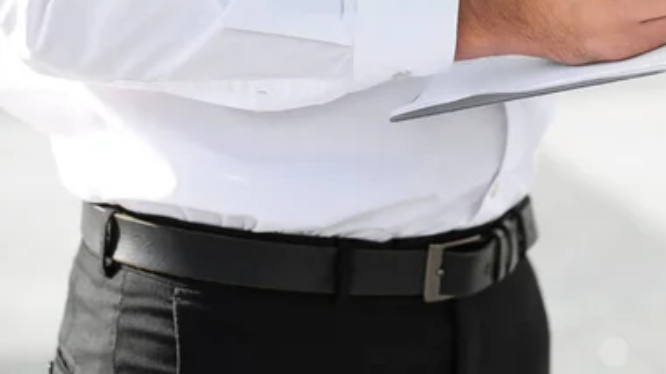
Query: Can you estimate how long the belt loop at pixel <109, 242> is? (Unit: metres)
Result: 0.046
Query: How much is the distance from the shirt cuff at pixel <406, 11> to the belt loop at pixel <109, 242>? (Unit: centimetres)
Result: 28.9
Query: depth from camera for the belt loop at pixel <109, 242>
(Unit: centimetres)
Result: 172.6
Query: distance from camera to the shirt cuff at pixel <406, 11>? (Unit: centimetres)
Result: 157.5
